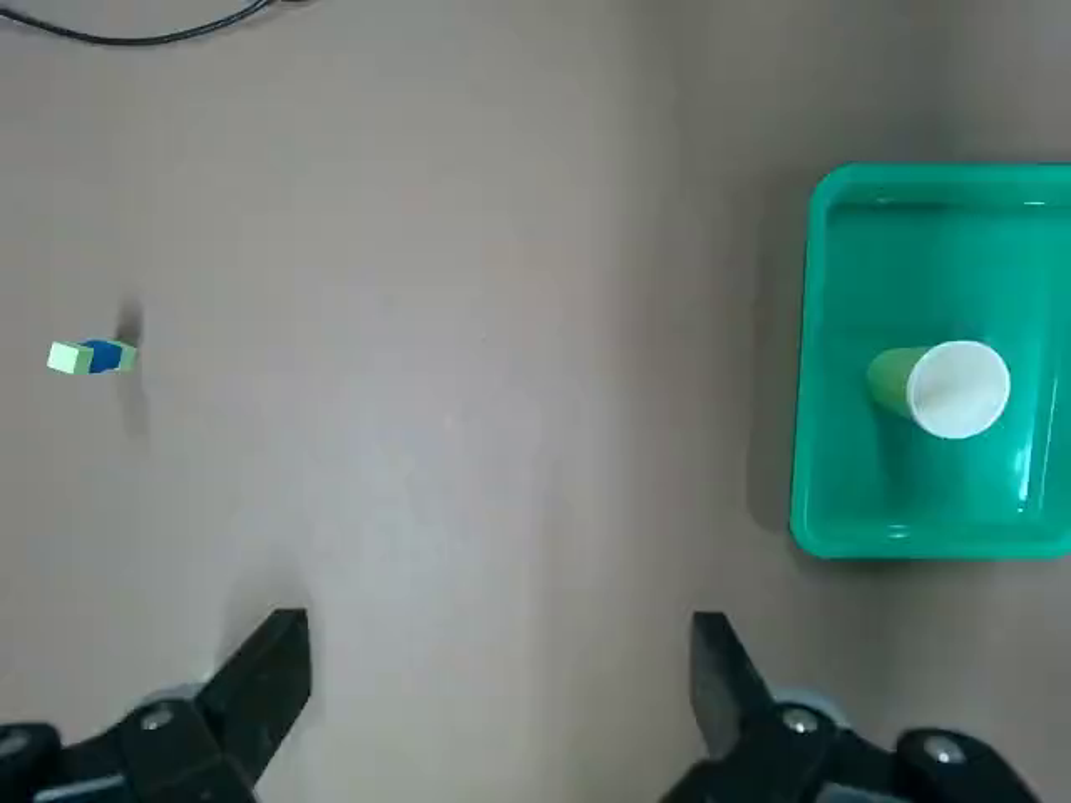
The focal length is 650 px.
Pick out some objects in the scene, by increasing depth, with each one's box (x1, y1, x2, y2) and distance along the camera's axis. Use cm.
- green paper cup: [867, 341, 1011, 440]; 48.1 cm
- blue and green block: [47, 340, 137, 375]; 51.8 cm
- green plastic tray: [790, 164, 1071, 559]; 55.6 cm

